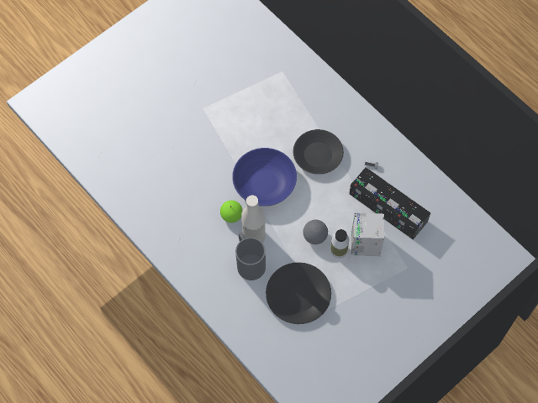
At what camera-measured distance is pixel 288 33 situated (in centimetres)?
312.1

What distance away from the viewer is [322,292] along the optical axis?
2.775m

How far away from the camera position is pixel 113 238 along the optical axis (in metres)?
3.633

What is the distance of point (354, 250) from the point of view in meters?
2.796

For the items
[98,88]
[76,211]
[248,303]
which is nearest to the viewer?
[248,303]

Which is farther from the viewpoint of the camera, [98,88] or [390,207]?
[98,88]

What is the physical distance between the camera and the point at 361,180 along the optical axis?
9.348ft

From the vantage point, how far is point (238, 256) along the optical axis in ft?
9.112

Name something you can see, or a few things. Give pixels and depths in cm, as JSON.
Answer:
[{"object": "plate", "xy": [298, 293], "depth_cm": 278.1}, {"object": "bottle", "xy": [340, 243], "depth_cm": 274.7}]

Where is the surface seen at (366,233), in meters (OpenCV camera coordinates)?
(0.251, 0.083, 2.718)

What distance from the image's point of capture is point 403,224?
2.812 m

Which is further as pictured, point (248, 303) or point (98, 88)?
point (98, 88)

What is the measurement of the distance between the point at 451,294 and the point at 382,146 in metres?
0.466

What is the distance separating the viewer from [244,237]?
2.747 meters

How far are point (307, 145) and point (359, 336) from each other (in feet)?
1.858

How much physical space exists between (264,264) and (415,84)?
710 mm

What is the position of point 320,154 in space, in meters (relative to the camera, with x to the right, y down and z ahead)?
(0.144, -0.132, 2.950)

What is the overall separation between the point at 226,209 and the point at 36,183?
3.739 ft
